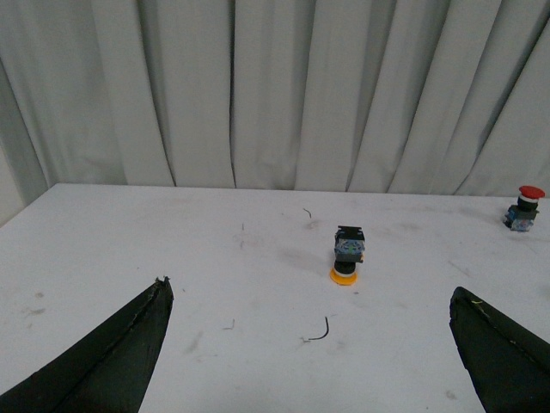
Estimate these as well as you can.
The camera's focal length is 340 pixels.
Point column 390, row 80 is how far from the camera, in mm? 557
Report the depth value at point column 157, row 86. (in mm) 573
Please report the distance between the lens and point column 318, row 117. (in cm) 58.8
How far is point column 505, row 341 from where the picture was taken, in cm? 7.8
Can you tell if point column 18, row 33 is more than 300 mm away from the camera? yes
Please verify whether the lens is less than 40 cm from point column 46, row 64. no
